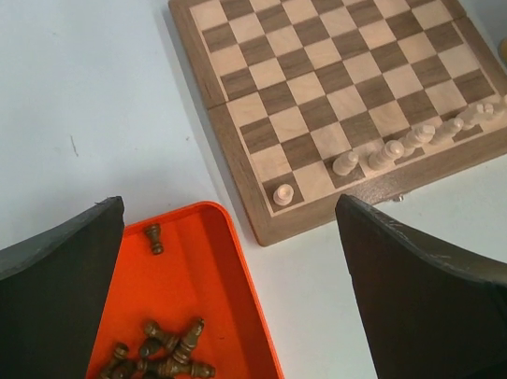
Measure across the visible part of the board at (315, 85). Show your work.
True size: about 28.5 cm
Opposite edges: (213, 124), (472, 26)
Apparent size = sqrt((472 - 213)^2 + (124 - 26)^2) = 277 px
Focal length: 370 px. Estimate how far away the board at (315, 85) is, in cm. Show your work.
Depth = focal length * true size / apparent size = 370 * 28.5 / 277 = 38.1 cm
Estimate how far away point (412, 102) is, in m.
0.354
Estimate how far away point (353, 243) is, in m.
0.133
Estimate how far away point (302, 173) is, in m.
0.341
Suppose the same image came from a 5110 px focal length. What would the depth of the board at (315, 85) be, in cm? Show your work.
Depth = focal length * true size / apparent size = 5110 * 28.5 / 277 = 525.8 cm
